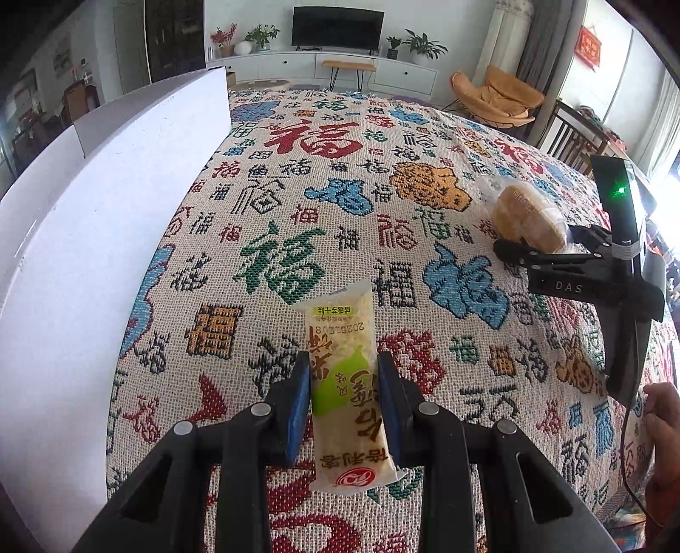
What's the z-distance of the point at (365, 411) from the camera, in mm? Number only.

95

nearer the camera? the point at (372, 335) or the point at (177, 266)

point at (372, 335)

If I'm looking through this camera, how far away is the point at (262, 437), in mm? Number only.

63

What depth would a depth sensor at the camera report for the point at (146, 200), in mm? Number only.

145

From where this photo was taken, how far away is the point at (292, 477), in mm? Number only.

106

